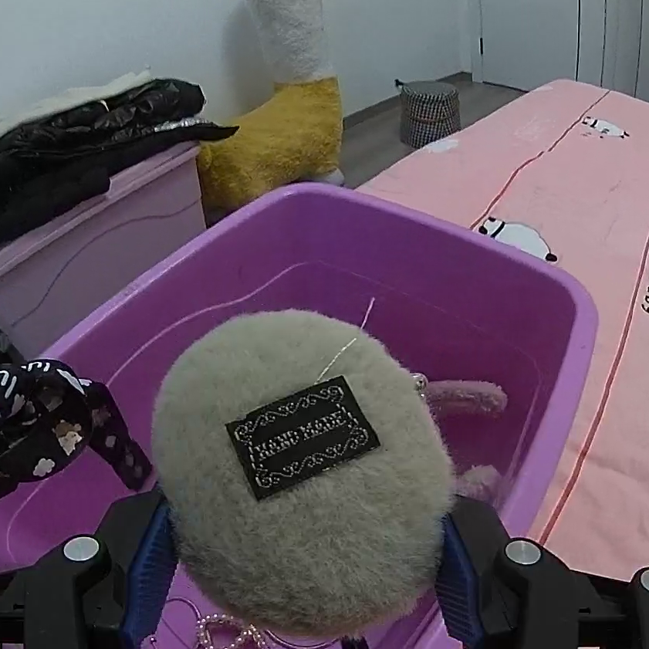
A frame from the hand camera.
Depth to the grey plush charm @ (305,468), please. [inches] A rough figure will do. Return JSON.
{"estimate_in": 4}
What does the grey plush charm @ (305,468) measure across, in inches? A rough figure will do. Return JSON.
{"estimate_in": 2}
